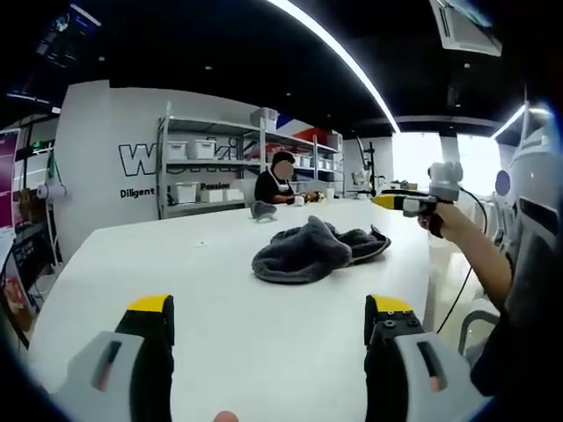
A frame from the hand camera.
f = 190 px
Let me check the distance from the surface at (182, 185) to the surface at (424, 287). 94.9 in
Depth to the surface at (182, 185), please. 82.8 in
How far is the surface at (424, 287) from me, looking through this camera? 9.6 in
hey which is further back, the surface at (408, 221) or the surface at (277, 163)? The surface at (277, 163)
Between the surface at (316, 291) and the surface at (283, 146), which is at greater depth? The surface at (283, 146)
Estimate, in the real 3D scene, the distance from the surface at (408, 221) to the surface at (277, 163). 52.4 in
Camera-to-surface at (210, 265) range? 15.6 in
